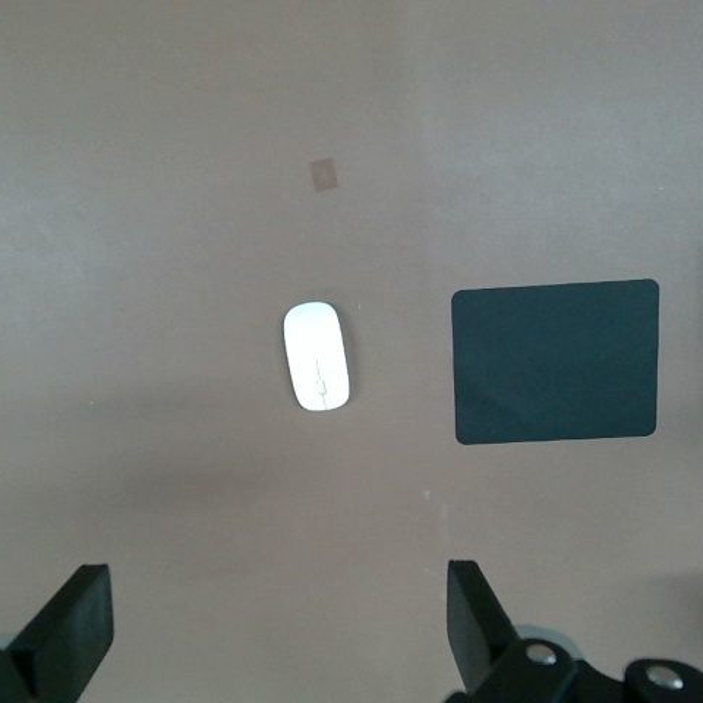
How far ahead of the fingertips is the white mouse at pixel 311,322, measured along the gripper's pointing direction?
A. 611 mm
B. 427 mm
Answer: B.
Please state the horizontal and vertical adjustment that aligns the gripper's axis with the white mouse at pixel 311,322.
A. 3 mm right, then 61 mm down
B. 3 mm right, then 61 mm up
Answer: B.
